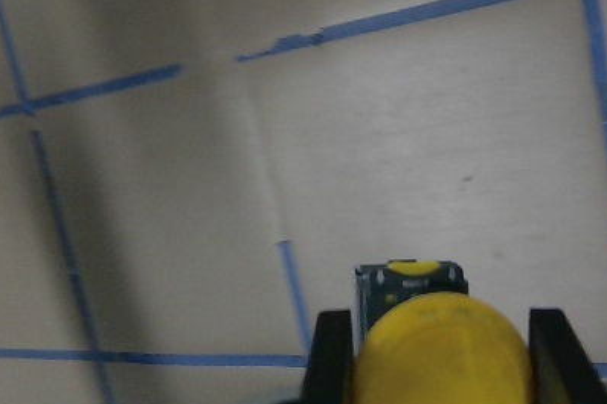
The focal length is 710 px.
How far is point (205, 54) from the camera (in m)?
0.522
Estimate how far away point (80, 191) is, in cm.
61.5
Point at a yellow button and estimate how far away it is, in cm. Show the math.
Pixel: (443, 378)
Edges: (354, 378), (531, 378)
Size in the image = 531 − 354 = 177 px
Physical size ≈ 3.5 cm
Distance = focal length × physical size ÷ size in the image = 710 × 3.5 ÷ 177 = 14.0 cm
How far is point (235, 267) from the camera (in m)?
0.553
